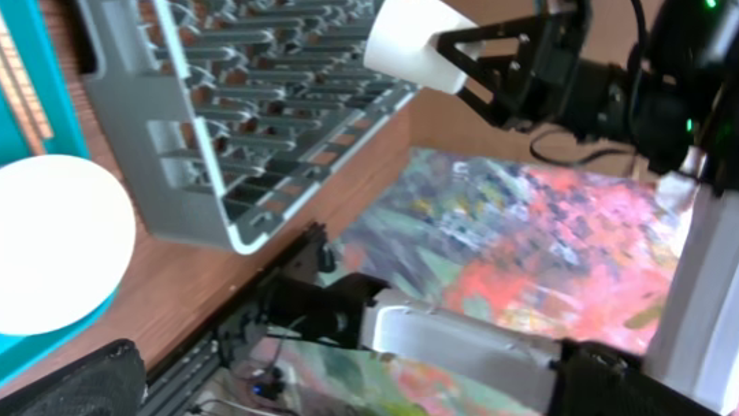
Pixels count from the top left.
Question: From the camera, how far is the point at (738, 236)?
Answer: From the lens, the point at (738, 236) is about 31.3 cm away.

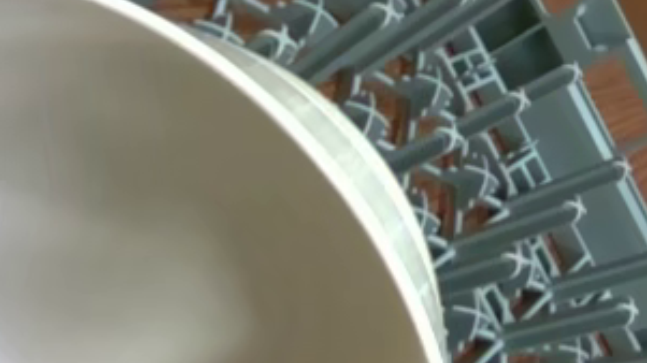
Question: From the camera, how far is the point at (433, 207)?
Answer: From the lens, the point at (433, 207) is about 35.7 cm away.

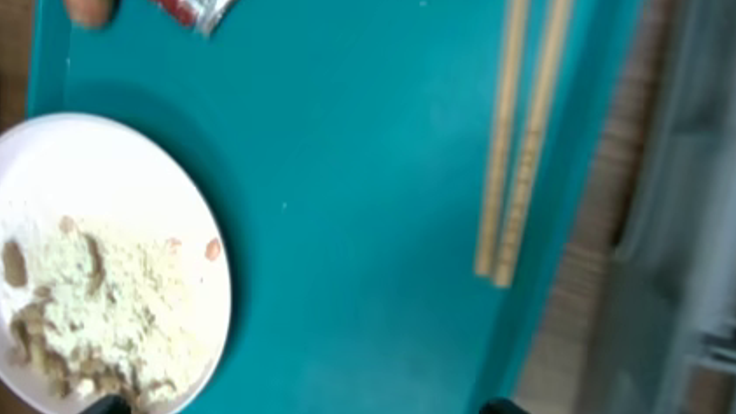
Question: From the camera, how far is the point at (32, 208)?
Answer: From the lens, the point at (32, 208) is about 32.5 cm away.

